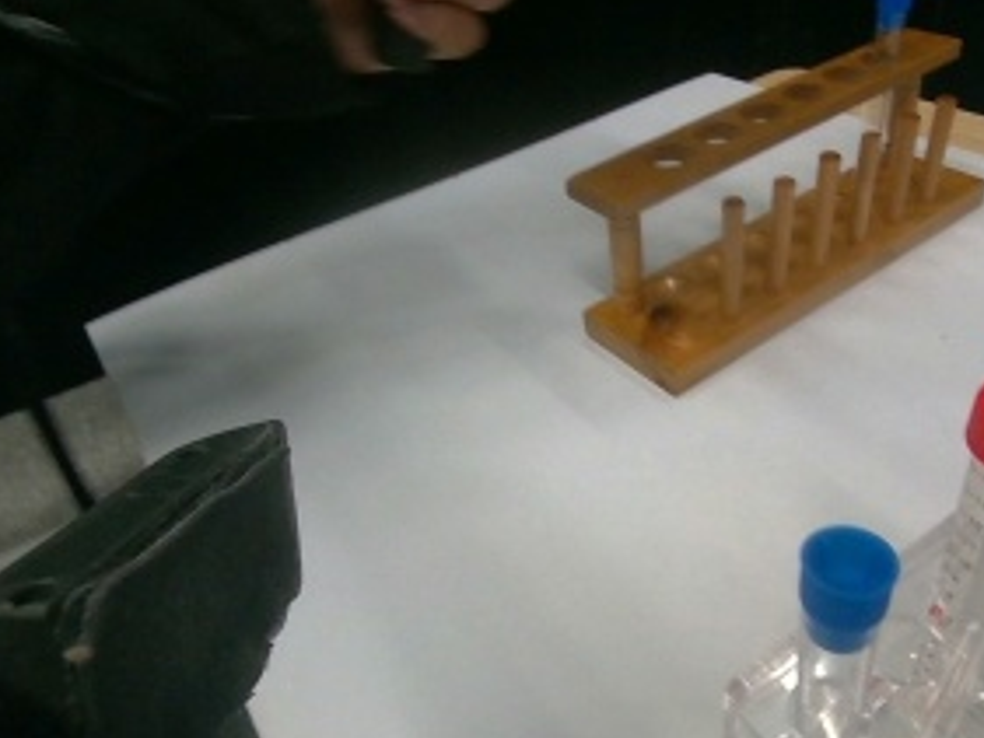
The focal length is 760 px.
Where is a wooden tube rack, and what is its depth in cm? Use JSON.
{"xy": [688, 313], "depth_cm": 36.3}
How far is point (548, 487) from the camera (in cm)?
31.0
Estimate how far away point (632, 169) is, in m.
0.327
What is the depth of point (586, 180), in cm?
32.3
